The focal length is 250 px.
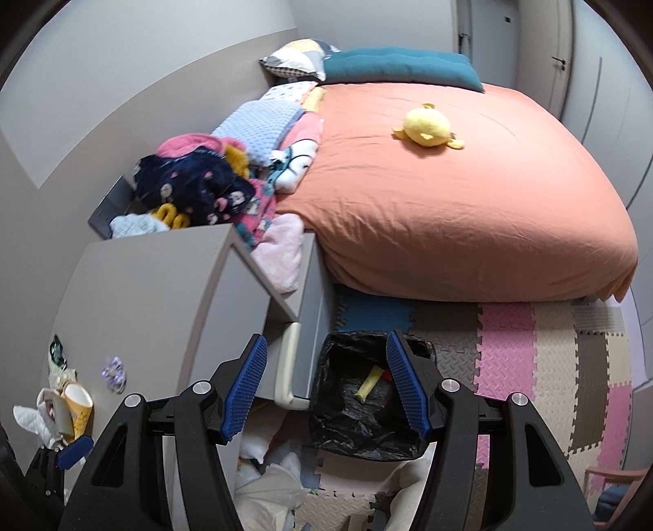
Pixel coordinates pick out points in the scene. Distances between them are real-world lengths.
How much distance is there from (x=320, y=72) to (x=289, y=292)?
1454mm

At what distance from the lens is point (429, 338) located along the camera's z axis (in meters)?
0.894

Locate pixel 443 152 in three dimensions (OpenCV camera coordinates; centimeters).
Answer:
(42.4, -44.3, 76.3)

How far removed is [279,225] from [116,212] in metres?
0.489

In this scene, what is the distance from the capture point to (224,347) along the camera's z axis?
300 millimetres

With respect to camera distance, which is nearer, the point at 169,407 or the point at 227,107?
the point at 169,407

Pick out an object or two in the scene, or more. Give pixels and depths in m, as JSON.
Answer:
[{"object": "orange cover", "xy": [449, 196], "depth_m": 0.654}, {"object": "yellow plush", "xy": [429, 129], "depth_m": 0.718}]

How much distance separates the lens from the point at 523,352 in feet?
2.506

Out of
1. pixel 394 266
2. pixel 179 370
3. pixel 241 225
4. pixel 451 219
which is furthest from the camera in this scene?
pixel 394 266

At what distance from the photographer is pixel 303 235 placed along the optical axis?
72.0cm

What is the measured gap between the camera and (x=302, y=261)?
667 mm

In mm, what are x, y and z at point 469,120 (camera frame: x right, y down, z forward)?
(675, -731, 880)

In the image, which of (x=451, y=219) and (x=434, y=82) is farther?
(x=434, y=82)

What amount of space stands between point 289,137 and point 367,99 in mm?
650

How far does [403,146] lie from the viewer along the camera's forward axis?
31.66 inches

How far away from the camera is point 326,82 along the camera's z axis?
1.307 metres

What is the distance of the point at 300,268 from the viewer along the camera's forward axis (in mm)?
656

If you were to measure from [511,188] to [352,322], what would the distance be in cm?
79.4
